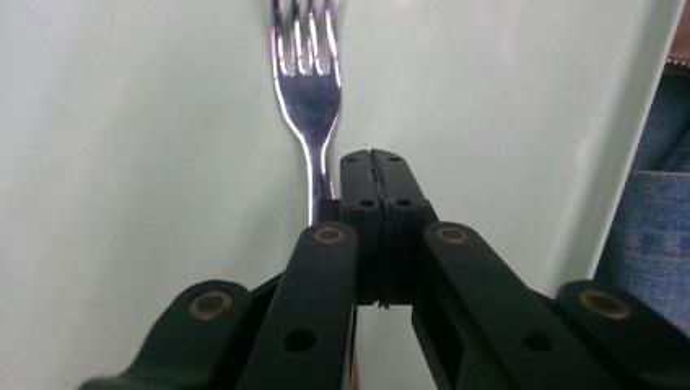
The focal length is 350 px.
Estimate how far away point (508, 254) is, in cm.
14.7
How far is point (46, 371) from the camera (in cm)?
11.4
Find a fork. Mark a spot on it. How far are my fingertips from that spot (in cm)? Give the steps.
Where the fingertips would meet: pixel (376, 201), depth ≈ 11.2 cm
Fork: pixel (305, 57), depth ≈ 13.2 cm
Ahead = object depth - fingertip depth = 13.2 - 11.2 = 2.0 cm
Right of the fingertips ≈ -2.5 cm
Down from the fingertips ≈ -5.3 cm
Distance = sqrt(ahead^2 + right^2 + down^2) = sqrt(2.0^2 + (-2.5)^2 + (-5.3)^2) = 6.2 cm
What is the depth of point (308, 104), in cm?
13.1
